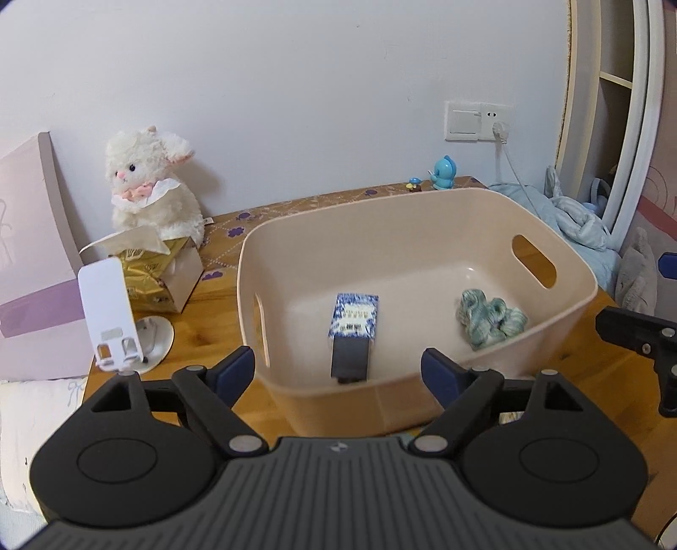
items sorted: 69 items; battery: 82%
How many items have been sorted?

69 items have been sorted.

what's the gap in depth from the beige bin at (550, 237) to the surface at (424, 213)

About 8 centimeters

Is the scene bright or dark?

Bright

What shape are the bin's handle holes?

They are elongated ovals with rounded ends.

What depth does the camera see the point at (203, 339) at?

About 35 centimeters

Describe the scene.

A large open beige bin sits on a wooden surface against a pale wall, holding a blue-and-white patterned item with a dark end and a bundle of grey-green material. Around it are a white plush toy, a tissue box, a white stand and a small blue figurine. Black gripper parts fill the bottom of the view.

